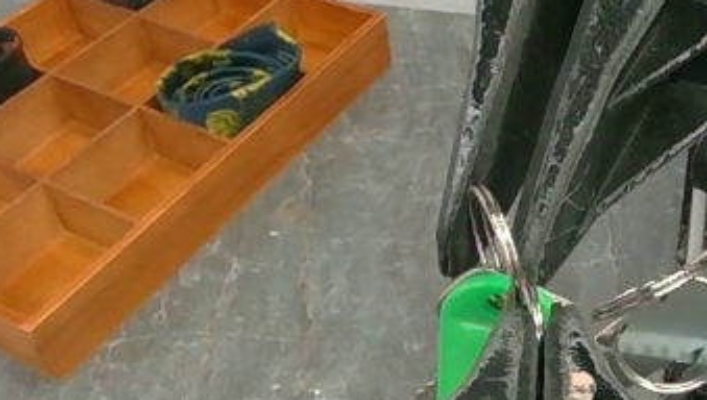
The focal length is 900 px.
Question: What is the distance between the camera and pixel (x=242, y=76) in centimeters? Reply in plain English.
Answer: I'd say 65.9 centimeters.

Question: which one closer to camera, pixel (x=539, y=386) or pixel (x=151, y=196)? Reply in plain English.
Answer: That would be pixel (x=539, y=386).

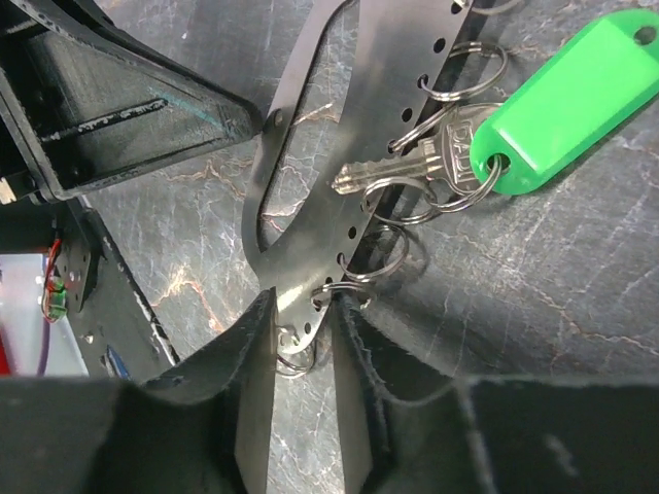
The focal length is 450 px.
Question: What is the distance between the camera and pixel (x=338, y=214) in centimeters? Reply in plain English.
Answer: I'd say 16.5 centimeters.

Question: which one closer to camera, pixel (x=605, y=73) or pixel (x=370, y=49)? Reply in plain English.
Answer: That would be pixel (x=605, y=73).

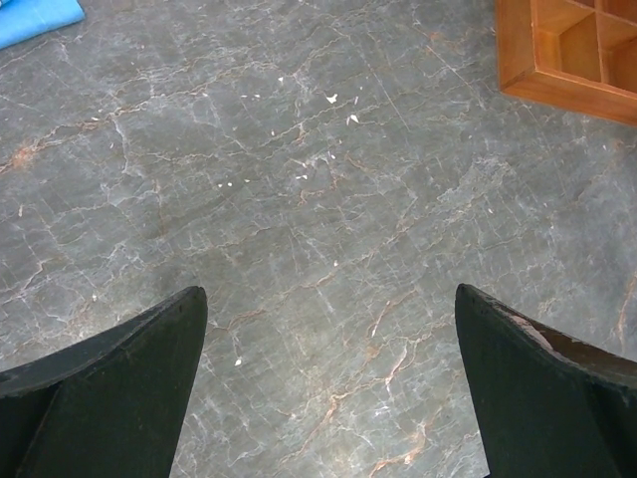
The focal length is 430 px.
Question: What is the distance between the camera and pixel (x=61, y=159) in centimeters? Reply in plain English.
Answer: I'd say 29.6 centimeters.

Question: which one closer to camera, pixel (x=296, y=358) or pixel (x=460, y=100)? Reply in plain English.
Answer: That would be pixel (x=296, y=358).

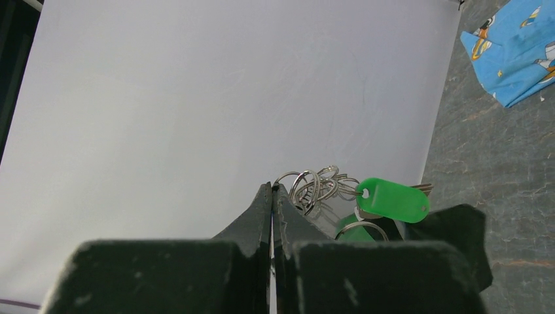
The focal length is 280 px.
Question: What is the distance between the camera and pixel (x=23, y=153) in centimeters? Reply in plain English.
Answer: I'd say 64.3 centimeters.

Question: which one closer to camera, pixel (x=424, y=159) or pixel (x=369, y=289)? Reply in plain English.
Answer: That would be pixel (x=369, y=289).

